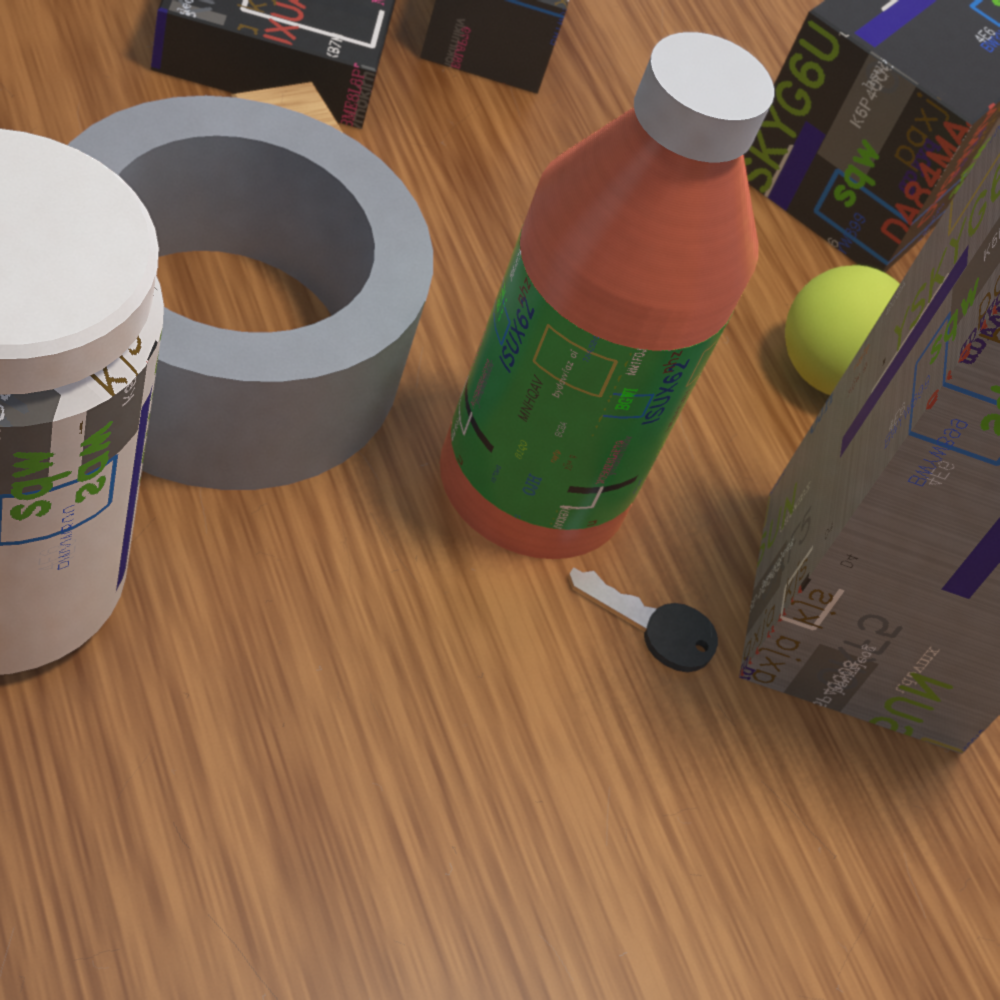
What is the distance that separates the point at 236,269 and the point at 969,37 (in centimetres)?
26.0

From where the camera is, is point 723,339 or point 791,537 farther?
point 723,339

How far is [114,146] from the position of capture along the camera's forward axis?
0.490m

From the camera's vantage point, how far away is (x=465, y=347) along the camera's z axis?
1.785ft

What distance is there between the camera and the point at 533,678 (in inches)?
18.76

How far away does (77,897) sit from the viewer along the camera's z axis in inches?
16.05

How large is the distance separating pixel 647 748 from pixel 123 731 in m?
0.140

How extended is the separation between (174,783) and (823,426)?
0.207 meters

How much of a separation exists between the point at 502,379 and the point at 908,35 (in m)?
0.217

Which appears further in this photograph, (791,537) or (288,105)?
(288,105)

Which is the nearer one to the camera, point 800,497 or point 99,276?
point 99,276

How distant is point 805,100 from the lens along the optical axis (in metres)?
0.592

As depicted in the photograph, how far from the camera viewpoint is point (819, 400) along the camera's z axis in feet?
1.870

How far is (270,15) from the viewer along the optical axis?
0.575 metres

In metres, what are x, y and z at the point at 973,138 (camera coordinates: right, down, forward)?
(0.158, -0.121, 0.577)

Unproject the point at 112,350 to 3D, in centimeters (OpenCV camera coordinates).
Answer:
(-8.0, -3.1, 35.8)

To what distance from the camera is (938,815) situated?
483mm

